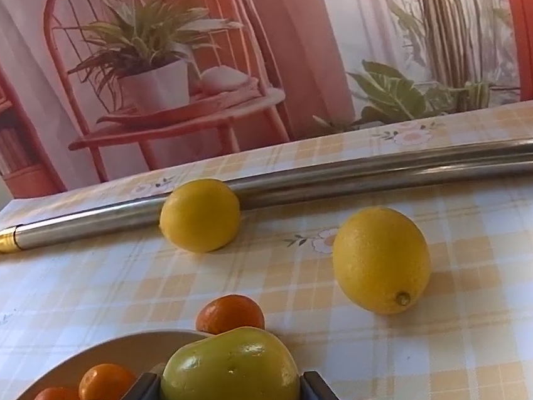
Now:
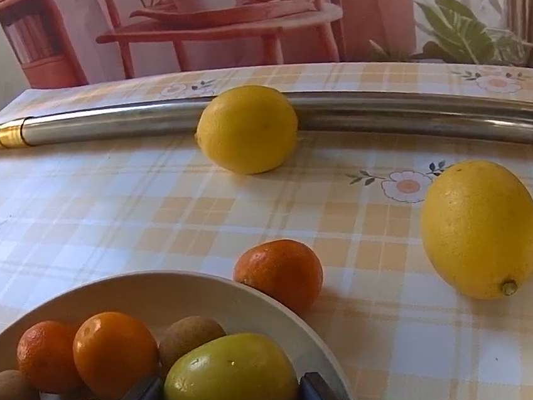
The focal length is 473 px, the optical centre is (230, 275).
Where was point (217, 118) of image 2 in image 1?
[174, 209]
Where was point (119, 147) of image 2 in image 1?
[100, 244]
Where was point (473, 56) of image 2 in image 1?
[407, 112]
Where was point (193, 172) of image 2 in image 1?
[162, 257]
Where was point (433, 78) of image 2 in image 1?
[356, 144]
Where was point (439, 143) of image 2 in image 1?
[359, 199]
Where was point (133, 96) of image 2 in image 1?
[107, 198]
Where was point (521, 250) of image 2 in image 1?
[408, 269]
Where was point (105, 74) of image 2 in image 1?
[80, 179]
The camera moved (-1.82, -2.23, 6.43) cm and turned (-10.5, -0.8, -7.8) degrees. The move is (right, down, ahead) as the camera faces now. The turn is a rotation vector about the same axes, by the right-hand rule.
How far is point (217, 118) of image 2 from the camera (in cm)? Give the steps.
Same point in image 1: (174, 209)
Lens distortion: too large to triangulate
Estimated depth ≈ 27.5 cm
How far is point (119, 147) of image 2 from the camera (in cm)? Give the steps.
Same point in image 1: (100, 244)
Lens distortion: too large to triangulate
Estimated depth ≈ 37.3 cm
